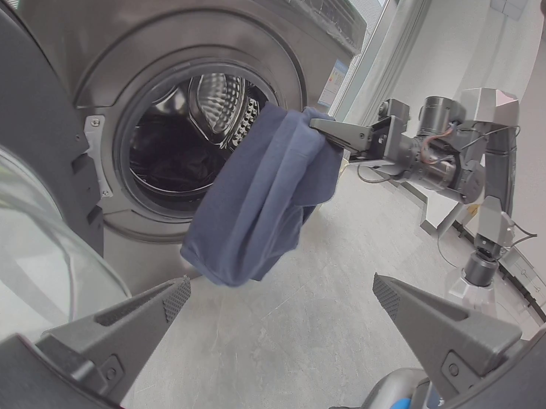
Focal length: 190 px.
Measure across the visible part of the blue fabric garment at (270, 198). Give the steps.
Real span ≈ 13.7 cm
Endpoints: (223, 166), (304, 222)
Span in the image = √((304 − 223)² + (222 − 166)²) = 98 px
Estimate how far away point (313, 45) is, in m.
0.307
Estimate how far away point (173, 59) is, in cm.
20.0
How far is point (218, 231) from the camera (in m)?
0.253
